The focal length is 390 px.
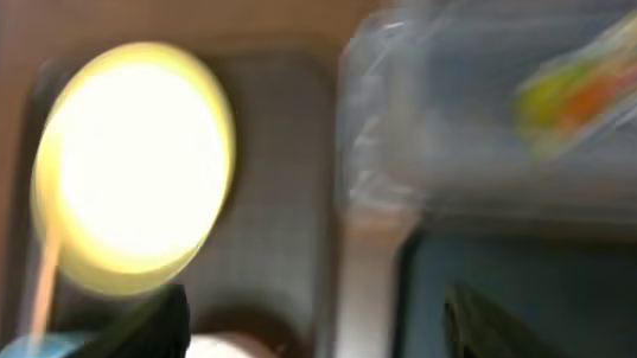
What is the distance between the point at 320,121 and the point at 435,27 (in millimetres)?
103

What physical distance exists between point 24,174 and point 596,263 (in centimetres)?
46.5

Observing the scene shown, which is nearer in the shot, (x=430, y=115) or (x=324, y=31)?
(x=430, y=115)

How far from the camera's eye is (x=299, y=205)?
287 millimetres

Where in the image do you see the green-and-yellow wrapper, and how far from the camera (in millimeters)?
(603, 75), 231 millimeters

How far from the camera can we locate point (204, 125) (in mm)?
303

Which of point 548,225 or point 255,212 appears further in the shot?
point 255,212

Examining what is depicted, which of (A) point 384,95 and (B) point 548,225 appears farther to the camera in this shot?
(A) point 384,95

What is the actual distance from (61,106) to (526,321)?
1.314 ft

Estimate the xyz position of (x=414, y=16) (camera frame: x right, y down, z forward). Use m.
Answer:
(0.069, -0.117, 0.275)

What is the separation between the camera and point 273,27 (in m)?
0.305

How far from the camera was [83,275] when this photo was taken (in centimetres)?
32.7

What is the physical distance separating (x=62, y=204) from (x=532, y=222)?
1.200ft

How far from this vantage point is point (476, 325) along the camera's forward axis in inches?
2.98

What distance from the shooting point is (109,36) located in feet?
1.129

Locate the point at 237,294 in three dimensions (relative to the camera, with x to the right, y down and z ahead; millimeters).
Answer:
(-62, 88, 293)

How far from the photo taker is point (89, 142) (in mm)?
330

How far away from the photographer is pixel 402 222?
0.268 meters
